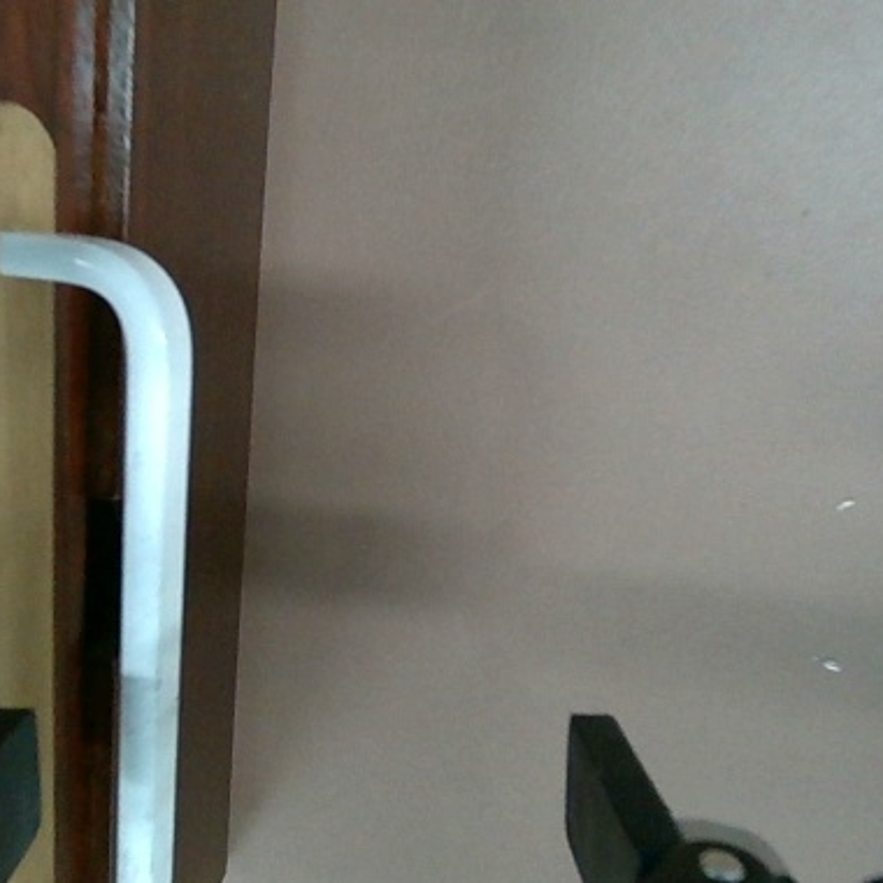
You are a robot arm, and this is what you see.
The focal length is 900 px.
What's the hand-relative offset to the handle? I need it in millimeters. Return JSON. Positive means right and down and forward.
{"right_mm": -30, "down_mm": -88, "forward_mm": -9}
